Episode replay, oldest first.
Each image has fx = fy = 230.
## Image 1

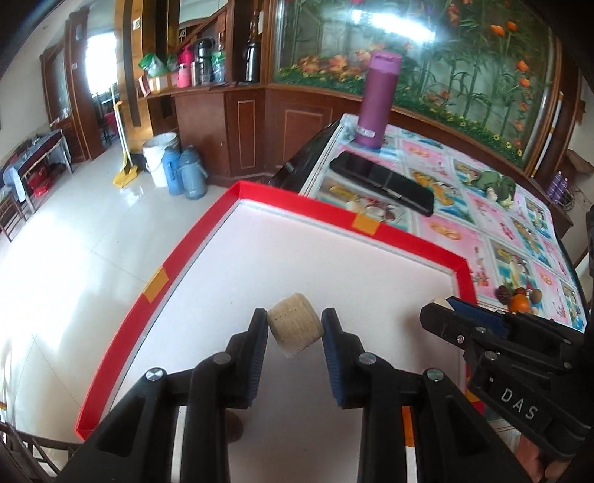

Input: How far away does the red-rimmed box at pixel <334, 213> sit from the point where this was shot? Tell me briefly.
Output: The red-rimmed box at pixel <334, 213> sits about 215 mm away.
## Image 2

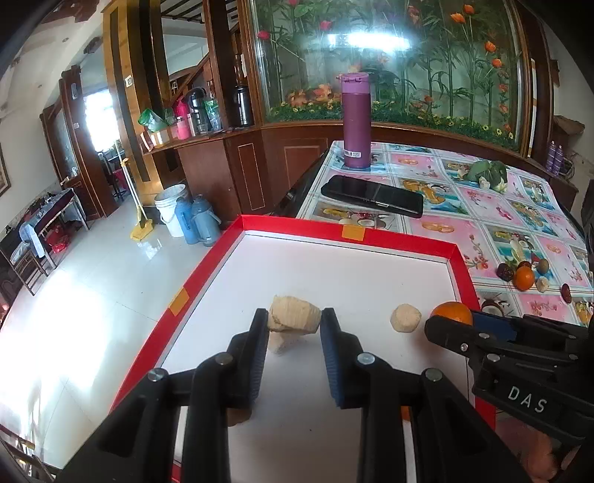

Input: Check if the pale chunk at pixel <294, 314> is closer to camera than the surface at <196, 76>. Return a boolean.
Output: true
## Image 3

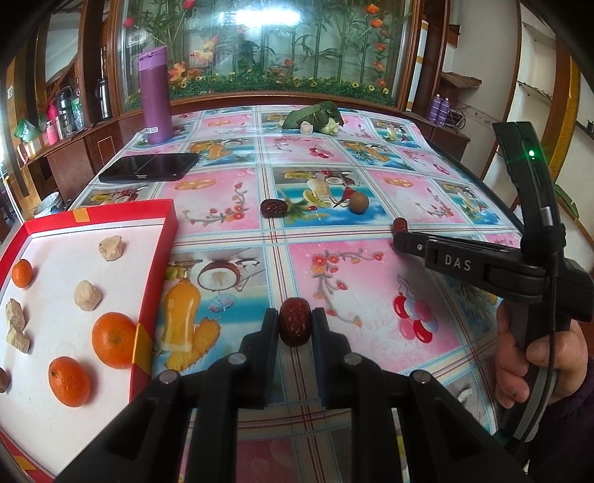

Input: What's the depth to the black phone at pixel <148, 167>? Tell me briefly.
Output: That's 269 mm.
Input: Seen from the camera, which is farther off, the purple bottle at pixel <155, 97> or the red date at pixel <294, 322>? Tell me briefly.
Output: That's the purple bottle.
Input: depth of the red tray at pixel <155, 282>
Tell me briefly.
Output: I'd estimate 139 mm.
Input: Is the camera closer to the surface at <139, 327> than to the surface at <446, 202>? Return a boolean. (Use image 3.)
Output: true
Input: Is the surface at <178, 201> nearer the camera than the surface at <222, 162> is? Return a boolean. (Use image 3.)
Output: true
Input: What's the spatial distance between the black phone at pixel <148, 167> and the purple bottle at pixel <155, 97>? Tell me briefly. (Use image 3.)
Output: Roughly 199 mm in a straight line.
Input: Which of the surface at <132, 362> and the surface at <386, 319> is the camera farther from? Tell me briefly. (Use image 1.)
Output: The surface at <386, 319> lies farther out.
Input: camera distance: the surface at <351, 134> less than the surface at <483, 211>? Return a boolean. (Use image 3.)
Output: false
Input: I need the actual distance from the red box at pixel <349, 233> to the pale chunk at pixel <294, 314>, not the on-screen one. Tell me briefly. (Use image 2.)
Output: I'd say 152 mm.
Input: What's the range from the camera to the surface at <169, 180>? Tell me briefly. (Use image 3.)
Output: I'd say 262 mm.
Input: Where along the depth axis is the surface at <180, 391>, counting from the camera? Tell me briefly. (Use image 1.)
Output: Its depth is about 62 mm.
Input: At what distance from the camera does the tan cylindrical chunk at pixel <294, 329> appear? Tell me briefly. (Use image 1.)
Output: Roughly 108 mm.
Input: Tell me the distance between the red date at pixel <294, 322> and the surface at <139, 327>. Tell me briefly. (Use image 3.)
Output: Somewhere around 87 mm.
